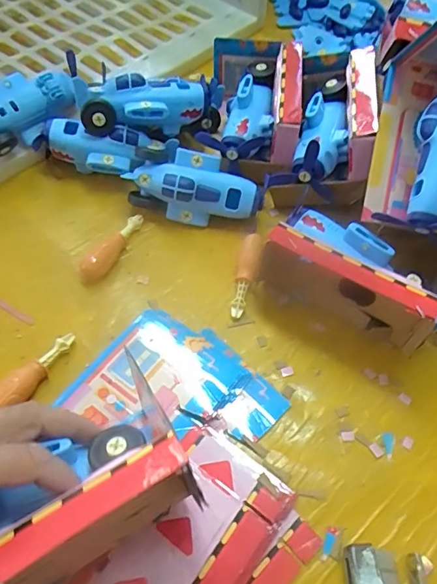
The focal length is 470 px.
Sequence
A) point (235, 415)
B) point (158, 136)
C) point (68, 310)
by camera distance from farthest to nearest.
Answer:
point (158, 136) → point (68, 310) → point (235, 415)

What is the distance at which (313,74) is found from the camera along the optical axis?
1.794 feet

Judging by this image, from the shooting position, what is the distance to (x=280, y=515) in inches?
14.30

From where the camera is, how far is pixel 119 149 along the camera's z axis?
529 millimetres

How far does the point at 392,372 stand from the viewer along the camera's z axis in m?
0.438

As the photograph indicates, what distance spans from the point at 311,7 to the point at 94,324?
63.9cm

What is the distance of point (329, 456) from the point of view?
0.396 m

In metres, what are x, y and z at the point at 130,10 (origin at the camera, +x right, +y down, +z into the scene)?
(-0.143, -0.455, 0.755)

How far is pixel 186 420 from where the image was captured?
39.4 centimetres

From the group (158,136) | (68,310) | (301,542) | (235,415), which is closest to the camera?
(301,542)

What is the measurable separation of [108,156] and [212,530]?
0.387 meters

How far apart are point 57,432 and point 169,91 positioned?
0.391 m

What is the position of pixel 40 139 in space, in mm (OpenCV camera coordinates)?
(-199, -171, 524)

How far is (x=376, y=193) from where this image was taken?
44.4 centimetres

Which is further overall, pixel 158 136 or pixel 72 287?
pixel 158 136

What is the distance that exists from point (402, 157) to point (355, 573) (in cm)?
35.6

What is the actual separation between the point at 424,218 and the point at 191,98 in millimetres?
289

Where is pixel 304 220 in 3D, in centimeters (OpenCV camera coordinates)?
(8.3, -6.9, 45.0)

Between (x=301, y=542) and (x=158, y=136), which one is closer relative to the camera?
(x=301, y=542)

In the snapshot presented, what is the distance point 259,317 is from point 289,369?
0.204 ft

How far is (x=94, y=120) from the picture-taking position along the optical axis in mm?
499

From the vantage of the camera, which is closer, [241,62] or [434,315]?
[434,315]

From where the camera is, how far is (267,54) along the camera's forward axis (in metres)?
0.573
